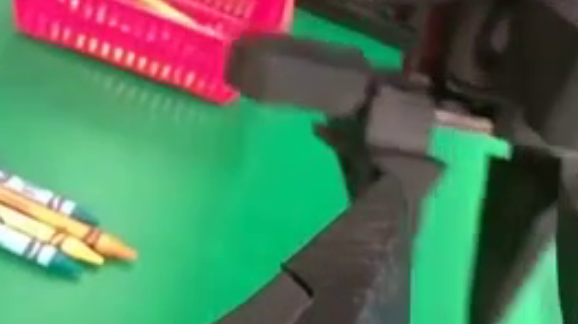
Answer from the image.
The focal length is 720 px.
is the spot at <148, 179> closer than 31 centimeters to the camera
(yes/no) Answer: No.
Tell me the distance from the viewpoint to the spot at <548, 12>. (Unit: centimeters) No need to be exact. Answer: 19 centimeters.
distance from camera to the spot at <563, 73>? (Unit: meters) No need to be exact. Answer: 0.18 meters.
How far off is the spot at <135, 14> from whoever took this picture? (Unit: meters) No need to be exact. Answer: 0.41 meters.
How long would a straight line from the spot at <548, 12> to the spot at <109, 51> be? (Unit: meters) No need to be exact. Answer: 0.30 meters.
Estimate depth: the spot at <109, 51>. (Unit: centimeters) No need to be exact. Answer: 43 centimeters.
